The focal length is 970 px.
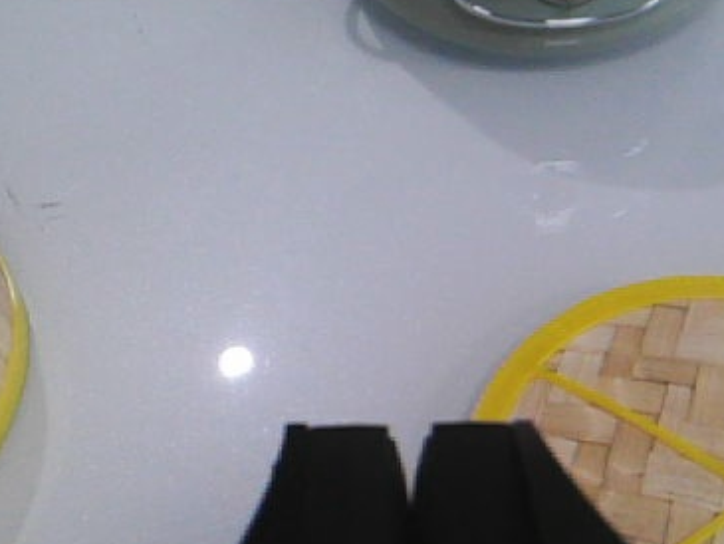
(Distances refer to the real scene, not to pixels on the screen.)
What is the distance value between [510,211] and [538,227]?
1.7 cm

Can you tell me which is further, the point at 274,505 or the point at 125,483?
the point at 125,483

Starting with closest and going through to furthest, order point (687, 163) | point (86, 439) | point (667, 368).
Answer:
point (667, 368)
point (86, 439)
point (687, 163)

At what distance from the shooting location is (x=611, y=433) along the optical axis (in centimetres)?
37.9

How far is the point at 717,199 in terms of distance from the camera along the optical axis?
1.570ft

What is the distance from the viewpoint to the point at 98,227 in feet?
1.64

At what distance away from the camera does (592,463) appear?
37.4cm

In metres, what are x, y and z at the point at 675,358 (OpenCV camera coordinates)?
(0.129, 0.035, 0.399)

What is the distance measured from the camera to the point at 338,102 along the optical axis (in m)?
0.54

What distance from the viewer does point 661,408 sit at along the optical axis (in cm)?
38.2

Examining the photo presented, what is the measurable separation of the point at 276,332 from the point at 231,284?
0.120ft

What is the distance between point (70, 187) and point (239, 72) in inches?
4.53

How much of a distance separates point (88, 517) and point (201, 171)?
187 millimetres

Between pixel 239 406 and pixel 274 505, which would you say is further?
pixel 239 406

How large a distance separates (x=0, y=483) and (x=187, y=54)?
264 mm

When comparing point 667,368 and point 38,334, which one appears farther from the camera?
point 38,334

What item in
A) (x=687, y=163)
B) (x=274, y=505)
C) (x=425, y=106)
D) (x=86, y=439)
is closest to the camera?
(x=274, y=505)

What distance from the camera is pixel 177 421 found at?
43.2cm

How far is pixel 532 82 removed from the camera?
536 mm

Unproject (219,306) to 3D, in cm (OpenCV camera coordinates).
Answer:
(-6.7, 1.6, 46.6)

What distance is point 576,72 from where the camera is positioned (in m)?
0.54

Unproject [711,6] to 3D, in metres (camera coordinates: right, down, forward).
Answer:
(0.204, -0.155, 0.560)

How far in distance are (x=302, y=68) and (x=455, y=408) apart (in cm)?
23.1
